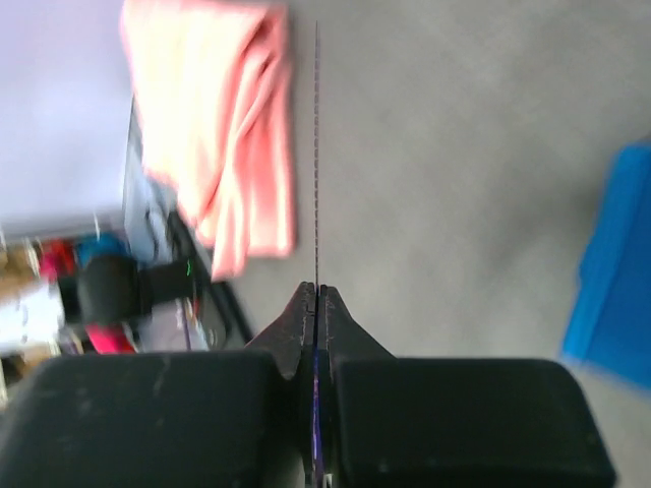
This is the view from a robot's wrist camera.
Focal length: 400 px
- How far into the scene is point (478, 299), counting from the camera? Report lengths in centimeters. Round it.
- Approximately 21 cm.
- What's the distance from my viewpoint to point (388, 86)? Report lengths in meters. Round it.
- Approximately 0.24 m.
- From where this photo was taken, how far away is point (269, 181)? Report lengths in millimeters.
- Approximately 328 mm.
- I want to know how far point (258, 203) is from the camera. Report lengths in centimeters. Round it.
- Approximately 34 cm.
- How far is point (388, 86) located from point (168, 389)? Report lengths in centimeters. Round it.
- Approximately 24 cm.
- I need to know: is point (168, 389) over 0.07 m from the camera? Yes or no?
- No.
